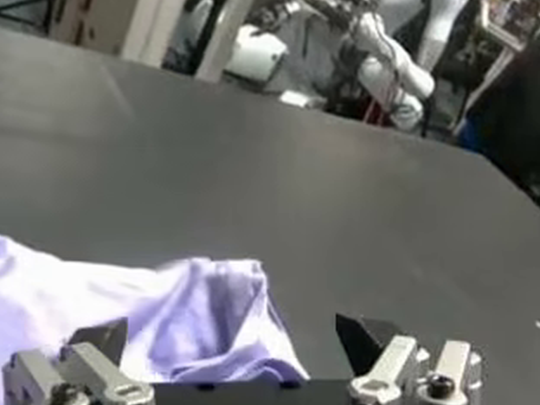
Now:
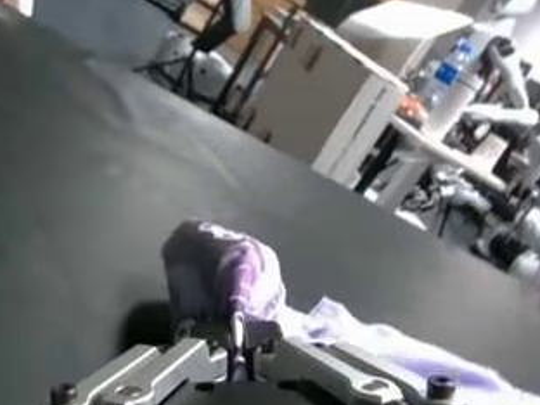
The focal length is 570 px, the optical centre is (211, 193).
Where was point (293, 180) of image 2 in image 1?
[34, 69]
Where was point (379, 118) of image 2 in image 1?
out of view
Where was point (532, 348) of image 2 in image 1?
[294, 183]
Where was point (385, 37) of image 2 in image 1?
out of view
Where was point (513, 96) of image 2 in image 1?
out of view
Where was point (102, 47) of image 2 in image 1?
out of view
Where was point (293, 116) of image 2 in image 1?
out of view
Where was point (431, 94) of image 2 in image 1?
out of view
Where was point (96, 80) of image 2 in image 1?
out of view
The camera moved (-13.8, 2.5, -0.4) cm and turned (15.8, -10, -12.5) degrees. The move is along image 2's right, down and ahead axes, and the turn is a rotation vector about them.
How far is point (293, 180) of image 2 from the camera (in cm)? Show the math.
Same point in image 1: (34, 69)
Lens distortion: small
Corrected for the turn = (34, 69) rotated by (-15.8, 10, 12.5) degrees = (154, 206)
Disparity in x = 154 − 293 = -139 px
Pixels from centre = 154 − 211 = -57 px
Depth = (focal length × move right − pixels from centre × move ahead) ÷ disparity = (570 × (-13.8) − (-57) × (-0.4)) ÷ (-139) = (-7866 − 22.8) ÷ (-139) = -7888.8 ÷ (-139) = 56.8 cm
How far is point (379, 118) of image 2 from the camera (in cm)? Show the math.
Same point in image 1: out of view, so can't triangulate
Depth by eye ≈ 135.9 cm
